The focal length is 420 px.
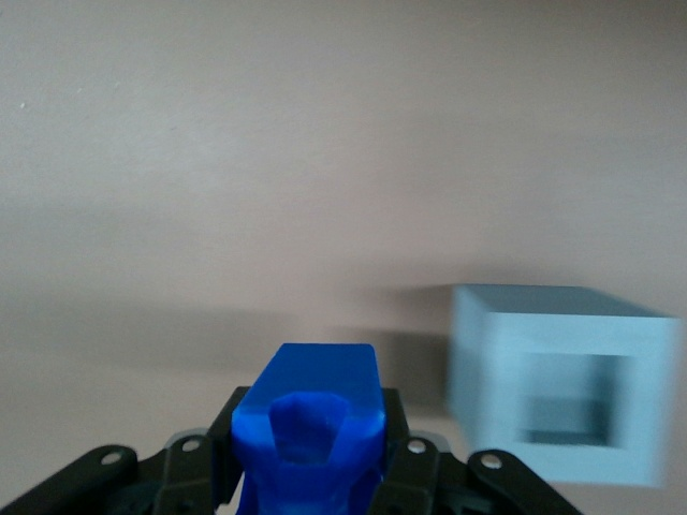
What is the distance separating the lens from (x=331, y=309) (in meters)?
0.288

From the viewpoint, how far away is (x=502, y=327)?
206 millimetres

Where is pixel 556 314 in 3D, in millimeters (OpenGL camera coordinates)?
(104, -28, -206)

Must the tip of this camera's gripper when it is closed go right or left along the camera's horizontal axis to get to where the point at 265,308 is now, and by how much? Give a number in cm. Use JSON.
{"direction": "left", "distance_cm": 4.8}

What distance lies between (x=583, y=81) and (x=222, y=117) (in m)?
0.238

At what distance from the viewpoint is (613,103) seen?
26.8 centimetres

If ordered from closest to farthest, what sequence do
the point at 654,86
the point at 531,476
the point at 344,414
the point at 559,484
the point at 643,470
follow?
the point at 531,476
the point at 344,414
the point at 643,470
the point at 654,86
the point at 559,484

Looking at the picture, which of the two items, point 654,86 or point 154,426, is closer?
point 654,86

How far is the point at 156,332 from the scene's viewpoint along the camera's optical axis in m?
0.294

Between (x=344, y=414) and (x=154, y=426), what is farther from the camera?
(x=154, y=426)

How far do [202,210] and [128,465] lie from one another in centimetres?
20.7

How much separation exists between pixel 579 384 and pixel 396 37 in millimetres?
237

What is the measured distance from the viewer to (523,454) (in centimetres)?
21.6

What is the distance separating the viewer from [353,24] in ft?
0.877

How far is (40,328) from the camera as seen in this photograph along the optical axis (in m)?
0.296

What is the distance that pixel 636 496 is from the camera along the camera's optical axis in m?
0.296

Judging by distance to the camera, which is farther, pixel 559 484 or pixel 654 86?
pixel 559 484

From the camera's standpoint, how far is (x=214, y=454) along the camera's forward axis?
10.7cm

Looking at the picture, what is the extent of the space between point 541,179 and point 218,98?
0.223 meters

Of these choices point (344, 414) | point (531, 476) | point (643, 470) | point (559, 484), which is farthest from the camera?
point (559, 484)

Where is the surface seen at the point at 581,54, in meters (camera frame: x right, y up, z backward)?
(0.151, 0.132, -0.265)

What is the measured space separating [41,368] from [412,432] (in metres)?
0.305

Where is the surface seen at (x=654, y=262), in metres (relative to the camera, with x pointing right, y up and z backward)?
(0.208, -0.003, -0.278)

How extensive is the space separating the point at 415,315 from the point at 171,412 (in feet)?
0.627

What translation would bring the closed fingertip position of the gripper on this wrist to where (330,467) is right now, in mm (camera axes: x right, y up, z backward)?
(5, -5, 40)

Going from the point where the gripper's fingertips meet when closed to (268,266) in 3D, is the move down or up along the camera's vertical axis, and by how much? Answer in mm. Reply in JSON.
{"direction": "up", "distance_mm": 47}

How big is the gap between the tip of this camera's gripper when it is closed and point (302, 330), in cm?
13.8
